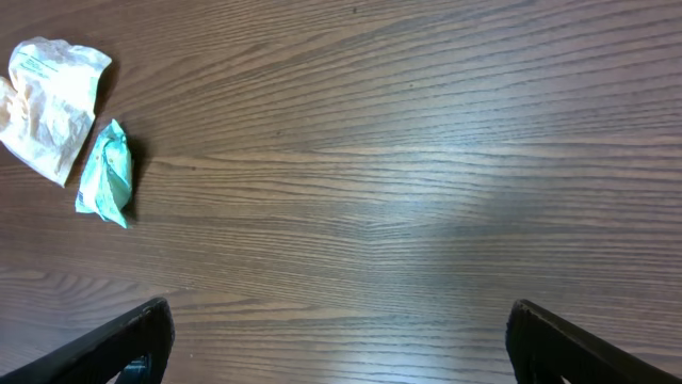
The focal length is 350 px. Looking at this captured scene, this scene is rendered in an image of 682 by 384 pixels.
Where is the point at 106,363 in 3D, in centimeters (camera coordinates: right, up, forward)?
(-4.7, -3.5, 6.9)

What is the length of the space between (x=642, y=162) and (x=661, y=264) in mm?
79

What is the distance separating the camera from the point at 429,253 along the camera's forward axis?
0.323 meters

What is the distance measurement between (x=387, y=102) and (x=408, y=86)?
0.96 inches

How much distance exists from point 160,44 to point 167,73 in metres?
0.039

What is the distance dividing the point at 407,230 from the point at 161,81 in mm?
350

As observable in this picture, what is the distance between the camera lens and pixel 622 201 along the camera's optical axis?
10.68 inches

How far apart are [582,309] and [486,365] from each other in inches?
3.67

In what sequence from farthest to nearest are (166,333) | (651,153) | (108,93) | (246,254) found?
1. (108,93)
2. (246,254)
3. (651,153)
4. (166,333)

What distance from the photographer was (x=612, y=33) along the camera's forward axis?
0.272m

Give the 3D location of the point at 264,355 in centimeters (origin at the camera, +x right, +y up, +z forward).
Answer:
(-8.2, -18.6, 38.7)

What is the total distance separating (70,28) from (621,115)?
660 mm

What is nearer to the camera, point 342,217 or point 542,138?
point 542,138

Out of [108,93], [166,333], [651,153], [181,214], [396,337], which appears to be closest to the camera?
[166,333]

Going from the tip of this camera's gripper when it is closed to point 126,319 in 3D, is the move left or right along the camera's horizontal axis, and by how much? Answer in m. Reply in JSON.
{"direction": "left", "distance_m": 0.047}

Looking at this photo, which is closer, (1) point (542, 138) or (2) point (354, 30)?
(1) point (542, 138)

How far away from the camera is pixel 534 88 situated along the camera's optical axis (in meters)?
0.291

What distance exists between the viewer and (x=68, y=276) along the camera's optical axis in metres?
0.499

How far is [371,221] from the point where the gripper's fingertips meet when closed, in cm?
24.9

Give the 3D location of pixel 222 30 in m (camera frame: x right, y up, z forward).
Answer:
(-0.133, 0.184, 0.396)

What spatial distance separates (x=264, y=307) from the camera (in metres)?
0.386

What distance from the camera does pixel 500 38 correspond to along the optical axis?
0.980 ft

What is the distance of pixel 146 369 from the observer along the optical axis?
0.273 ft

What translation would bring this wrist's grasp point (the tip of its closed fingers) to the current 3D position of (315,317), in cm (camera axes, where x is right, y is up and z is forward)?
(-2.3, -9.9, 26.9)

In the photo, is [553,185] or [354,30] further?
[354,30]

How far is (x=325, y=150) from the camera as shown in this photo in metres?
0.356

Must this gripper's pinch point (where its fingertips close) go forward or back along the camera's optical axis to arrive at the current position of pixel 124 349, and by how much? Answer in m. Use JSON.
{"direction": "back", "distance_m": 0.020}
